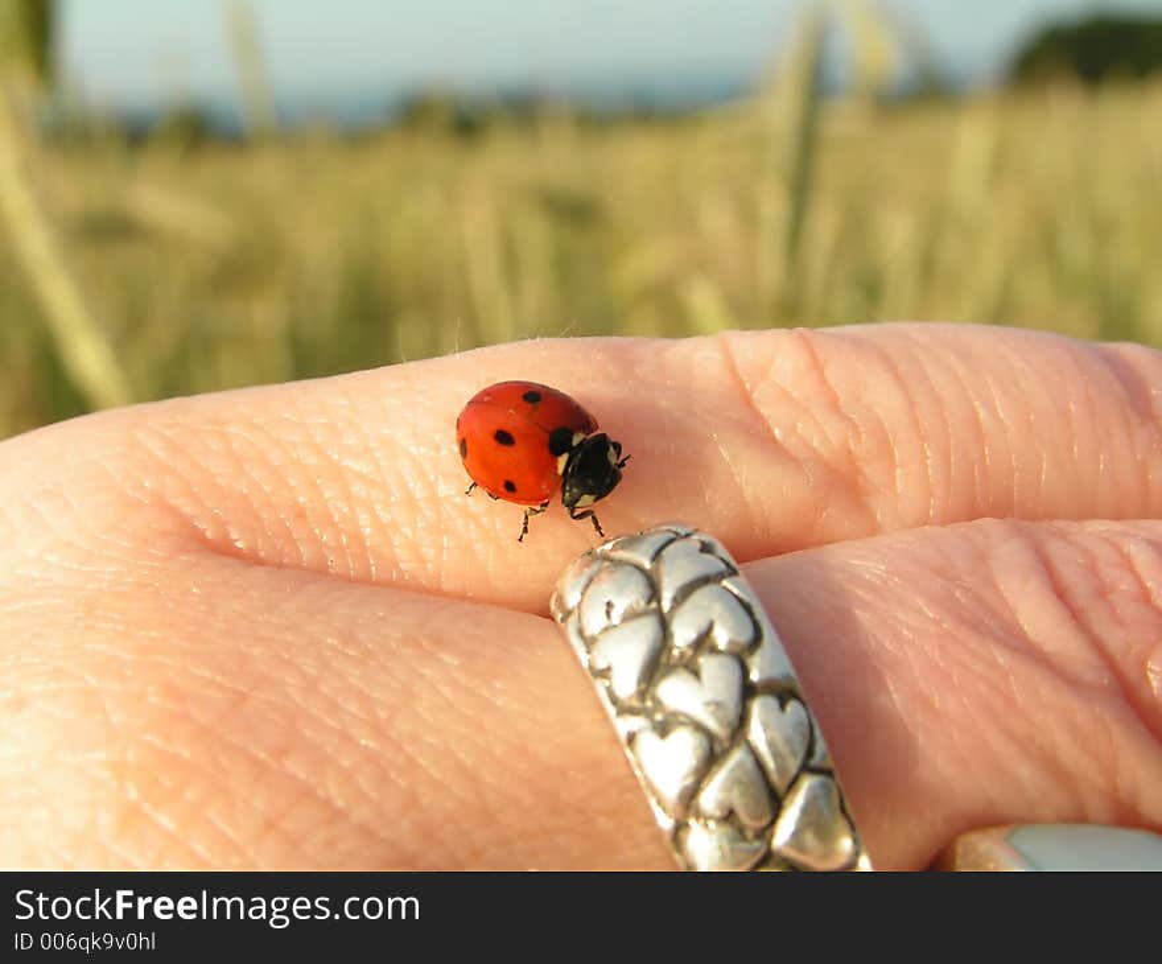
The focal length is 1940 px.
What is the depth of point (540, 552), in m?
0.093
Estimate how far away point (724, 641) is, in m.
0.080
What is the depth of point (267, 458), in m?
0.092
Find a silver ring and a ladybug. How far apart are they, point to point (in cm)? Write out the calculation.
Silver ring: pixel (705, 704), depth ≈ 7.8 cm
Ladybug: pixel (536, 450), depth ≈ 8.9 cm
Offset across the image ≈ 1.3 cm
Depth offset = 8.9 − 7.8 = 1.1 cm
Distance = √(offset across the image² + depth offset²) = √(1.3² + 1.1²) = 1.7 cm
